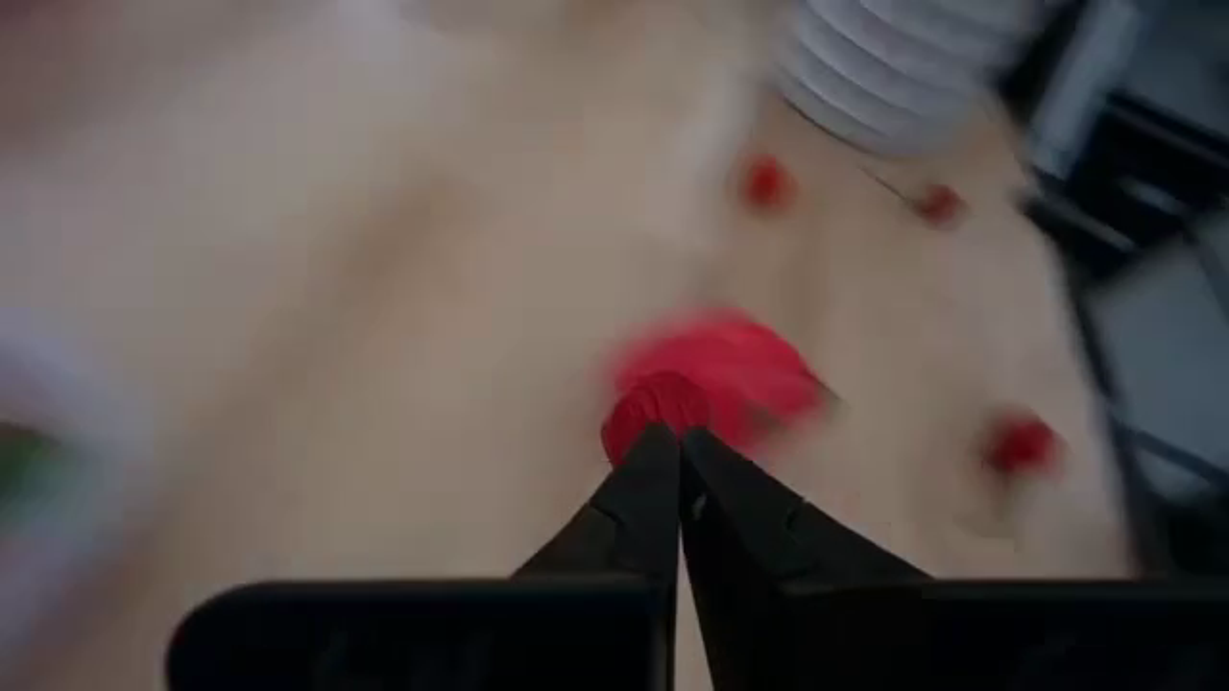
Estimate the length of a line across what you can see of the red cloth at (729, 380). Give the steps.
True size ≈ 6.3 cm
Edges: (617, 392), (808, 372)
Size in pixels = √((808 - 617)² + (392 - 372)²) = 192 px
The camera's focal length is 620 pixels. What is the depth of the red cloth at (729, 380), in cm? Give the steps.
Distance = focal length · true size / size in pixels = 620 · 6.3 / 192 = 20.3 cm
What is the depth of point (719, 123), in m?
0.37
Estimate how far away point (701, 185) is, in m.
0.33
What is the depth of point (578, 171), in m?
0.30
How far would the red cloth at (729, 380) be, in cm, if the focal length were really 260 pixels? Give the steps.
Distance = focal length · true size / size in pixels = 260 · 6.3 / 192 = 8.5 cm
